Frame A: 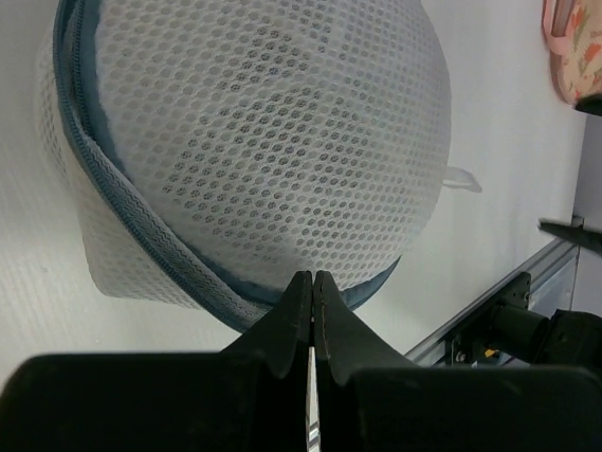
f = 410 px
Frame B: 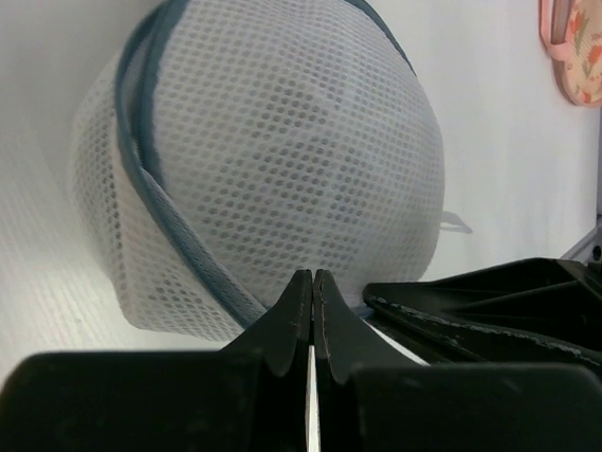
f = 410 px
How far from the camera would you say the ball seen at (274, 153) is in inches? The z-distance from the camera to the ball seen at (274, 153) is 6.4 in.
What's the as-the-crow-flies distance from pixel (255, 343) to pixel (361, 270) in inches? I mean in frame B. The direct distance between pixel (255, 343) and pixel (361, 270) works out to 4.2 in.
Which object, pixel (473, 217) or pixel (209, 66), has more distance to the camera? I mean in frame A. Between pixel (473, 217) and pixel (209, 66), the greater distance from the camera belongs to pixel (473, 217).
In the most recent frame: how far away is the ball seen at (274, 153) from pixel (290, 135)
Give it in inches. A straight line from pixel (290, 135) to the ball seen at (274, 153) would be 0.4 in long.
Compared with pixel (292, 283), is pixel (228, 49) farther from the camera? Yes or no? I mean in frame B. yes
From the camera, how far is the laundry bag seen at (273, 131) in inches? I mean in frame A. The distance between the camera and the laundry bag seen at (273, 131) comes out to 5.5 in.
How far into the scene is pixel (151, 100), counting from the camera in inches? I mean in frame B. Pixel (151, 100) is at a depth of 5.9 in.
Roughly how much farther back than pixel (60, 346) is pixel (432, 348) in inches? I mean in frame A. Along the depth axis, pixel (432, 348) lies beyond pixel (60, 346) by 10.0 in.
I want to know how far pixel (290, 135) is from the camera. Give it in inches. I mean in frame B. The distance from the camera to pixel (290, 135) is 6.5 in.
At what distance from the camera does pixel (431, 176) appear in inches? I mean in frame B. Pixel (431, 176) is at a depth of 8.0 in.
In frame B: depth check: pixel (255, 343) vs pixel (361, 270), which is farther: Of pixel (255, 343) and pixel (361, 270), the one sitting further away is pixel (361, 270).
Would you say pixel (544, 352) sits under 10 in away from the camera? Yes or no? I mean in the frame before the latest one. no
